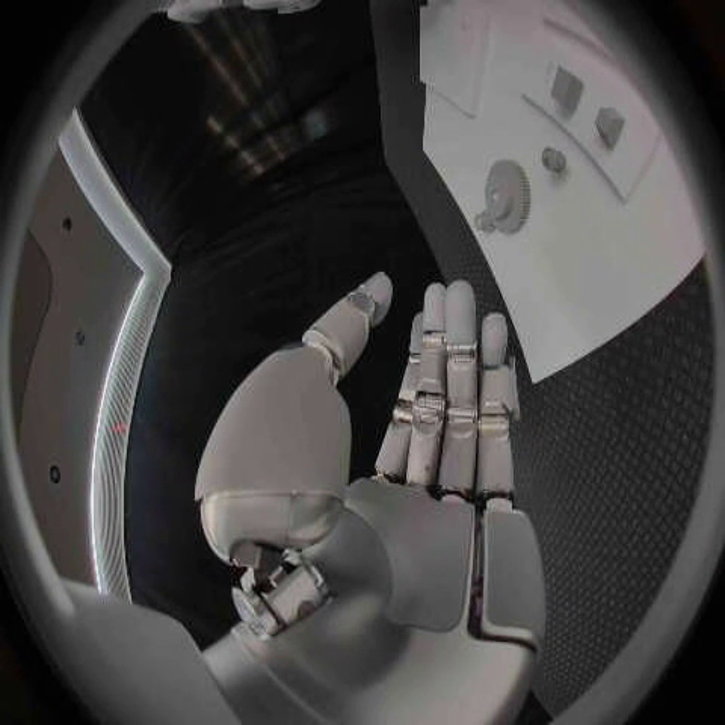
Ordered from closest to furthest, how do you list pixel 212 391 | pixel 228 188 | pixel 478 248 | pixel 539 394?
pixel 539 394
pixel 478 248
pixel 212 391
pixel 228 188

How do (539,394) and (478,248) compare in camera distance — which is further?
(478,248)

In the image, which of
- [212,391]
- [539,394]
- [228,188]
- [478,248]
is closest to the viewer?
[539,394]

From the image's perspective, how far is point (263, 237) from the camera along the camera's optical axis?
1.17 meters

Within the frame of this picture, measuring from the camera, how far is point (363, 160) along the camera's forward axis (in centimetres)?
129.9

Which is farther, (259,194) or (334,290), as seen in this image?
(259,194)

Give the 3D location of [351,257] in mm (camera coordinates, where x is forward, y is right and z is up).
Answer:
(1006, -74, 434)

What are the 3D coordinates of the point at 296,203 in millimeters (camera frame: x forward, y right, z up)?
(1240, -485, 902)

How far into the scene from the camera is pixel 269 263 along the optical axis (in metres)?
1.08

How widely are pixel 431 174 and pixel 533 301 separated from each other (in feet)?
0.92

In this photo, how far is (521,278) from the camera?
173 millimetres

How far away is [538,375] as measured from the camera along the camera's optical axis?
0.570ft

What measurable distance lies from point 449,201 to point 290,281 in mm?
903

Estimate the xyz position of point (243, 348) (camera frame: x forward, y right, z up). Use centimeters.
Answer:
(90.6, -59.7, 5.7)

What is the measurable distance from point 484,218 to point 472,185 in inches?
2.17

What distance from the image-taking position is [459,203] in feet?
0.81

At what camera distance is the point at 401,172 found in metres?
0.47

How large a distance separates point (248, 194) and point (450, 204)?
167.1 cm

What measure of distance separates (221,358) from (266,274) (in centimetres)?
45.1

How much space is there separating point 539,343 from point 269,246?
135.8 centimetres

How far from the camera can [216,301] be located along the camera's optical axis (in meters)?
1.05

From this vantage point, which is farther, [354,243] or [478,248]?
[354,243]

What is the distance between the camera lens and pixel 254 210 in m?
1.29
